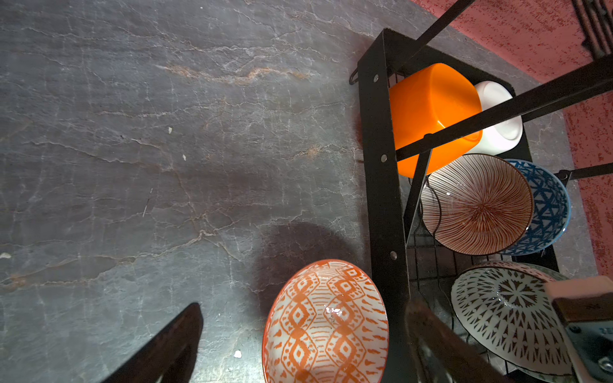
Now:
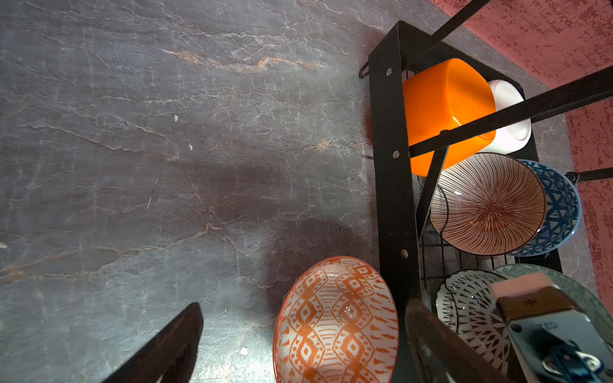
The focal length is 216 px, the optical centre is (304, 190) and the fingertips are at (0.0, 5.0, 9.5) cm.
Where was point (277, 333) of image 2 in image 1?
[267, 335]
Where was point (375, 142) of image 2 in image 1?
[365, 147]
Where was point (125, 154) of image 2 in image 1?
[122, 166]
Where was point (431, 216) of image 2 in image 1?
[424, 217]
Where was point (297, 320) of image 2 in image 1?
[289, 322]
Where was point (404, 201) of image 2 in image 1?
[392, 204]
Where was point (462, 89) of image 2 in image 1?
[446, 93]
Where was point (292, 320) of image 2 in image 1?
[285, 323]
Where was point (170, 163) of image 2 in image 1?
[164, 173]
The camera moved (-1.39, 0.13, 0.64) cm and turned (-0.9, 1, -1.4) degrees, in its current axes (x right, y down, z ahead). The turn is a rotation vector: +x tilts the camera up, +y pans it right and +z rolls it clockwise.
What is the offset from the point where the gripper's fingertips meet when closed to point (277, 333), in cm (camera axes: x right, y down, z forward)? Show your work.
In image 1: (267, 335)
Lens distortion: small
With the camera's turn undone = (267, 335) rotated by (0.9, -1, 1.4) degrees = (260, 330)
Parallax in x = 260 - 277 = -17 px
Pixels from centre = 260 - 304 = -44 px
Depth = (focal length · move right - pixels from centre · move ahead) / parallax = (216 · (-1.39) - (-44) · 0.64) / (-17) = (-300.24 - (-28.16)) / (-17) = -272.08 / (-17) = 16.0 cm
Right of the camera ≈ -2.0 cm
Down from the camera ≈ 9.9 cm
From the fingertips = (right, down, depth) - fingertips = (-2.0, 9.9, 16.0) - (0.0, 5.0, 9.5) = (-2.0, 4.9, 6.5) cm
Between the fingers? no
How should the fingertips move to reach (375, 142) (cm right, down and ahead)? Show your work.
In image 1: (365, 147)
Lens distortion: small
With the camera's turn undone = (365, 147) rotated by (0.9, -1, 1.4) degrees = (362, 145)
Parallax in x = 362 - 375 = -13 px
Pixels from centre = 362 - 304 = 58 px
Depth = (focal length · move right - pixels from centre · move ahead) / parallax = (216 · (-1.39) - 58 · 0.64) / (-13) = (-300.24 - 37.12) / (-13) = -337.36 / (-13) = 26.0 cm
Right of the camera ≈ 8.6 cm
Down from the camera ≈ -5.3 cm
From the fingertips = (right, down, depth) - fingertips = (8.6, -5.3, 26.0) - (0.0, 5.0, 9.5) = (8.6, -10.3, 16.5) cm
Between the fingers? no
